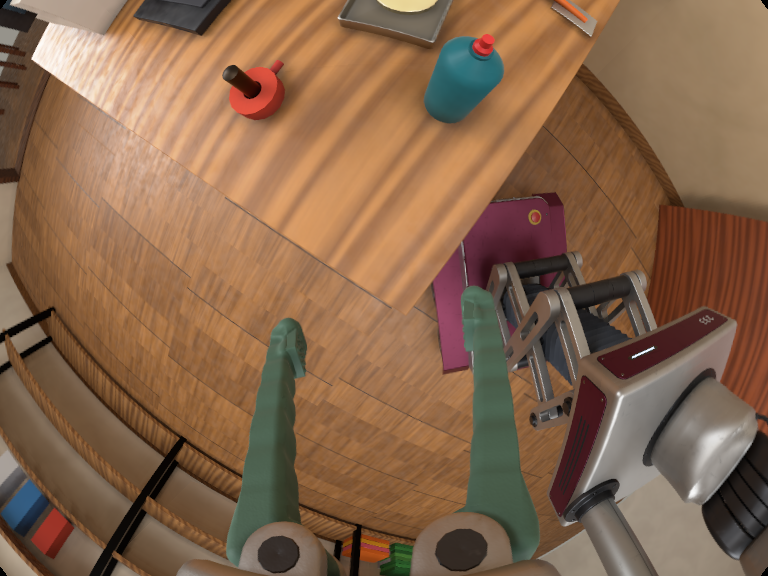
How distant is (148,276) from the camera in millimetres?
1129

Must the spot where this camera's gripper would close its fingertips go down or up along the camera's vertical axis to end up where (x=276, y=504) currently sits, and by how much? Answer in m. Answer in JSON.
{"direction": "down", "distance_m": 0.032}

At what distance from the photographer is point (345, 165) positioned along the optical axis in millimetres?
326

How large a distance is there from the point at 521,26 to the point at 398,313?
1.046 metres

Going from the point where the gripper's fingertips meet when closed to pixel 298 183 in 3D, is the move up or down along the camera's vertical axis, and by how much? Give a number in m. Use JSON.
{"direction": "up", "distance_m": 0.151}

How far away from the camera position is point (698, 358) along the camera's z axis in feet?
0.592

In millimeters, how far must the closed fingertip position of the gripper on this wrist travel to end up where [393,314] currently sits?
1006

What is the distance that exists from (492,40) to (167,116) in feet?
1.466

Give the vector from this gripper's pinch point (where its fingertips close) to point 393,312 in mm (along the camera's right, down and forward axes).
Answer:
(41, 81, 999)

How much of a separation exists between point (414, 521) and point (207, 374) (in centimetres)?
181.0

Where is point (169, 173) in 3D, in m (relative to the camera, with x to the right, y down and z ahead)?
(-0.994, -0.531, 0.989)

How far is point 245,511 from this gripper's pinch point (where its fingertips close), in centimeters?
13.3

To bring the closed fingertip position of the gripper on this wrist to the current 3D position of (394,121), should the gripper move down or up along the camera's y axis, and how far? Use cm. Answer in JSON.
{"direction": "up", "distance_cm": 22.4}

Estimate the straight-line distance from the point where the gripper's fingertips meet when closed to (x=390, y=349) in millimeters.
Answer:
1077

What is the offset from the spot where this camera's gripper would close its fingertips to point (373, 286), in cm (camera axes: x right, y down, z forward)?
(-1.2, -2.2, 19.7)

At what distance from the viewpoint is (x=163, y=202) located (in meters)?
1.027

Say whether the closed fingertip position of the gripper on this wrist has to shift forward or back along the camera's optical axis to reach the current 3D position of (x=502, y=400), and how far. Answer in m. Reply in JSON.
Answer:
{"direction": "back", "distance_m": 0.098}

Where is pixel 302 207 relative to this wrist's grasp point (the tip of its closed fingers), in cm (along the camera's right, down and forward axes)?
(-10.1, -12.1, 16.8)

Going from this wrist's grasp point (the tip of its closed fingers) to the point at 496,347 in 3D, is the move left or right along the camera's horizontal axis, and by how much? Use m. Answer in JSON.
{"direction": "right", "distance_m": 0.046}

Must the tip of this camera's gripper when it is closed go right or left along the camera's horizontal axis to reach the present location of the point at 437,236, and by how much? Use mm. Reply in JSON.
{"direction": "right", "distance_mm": 69}
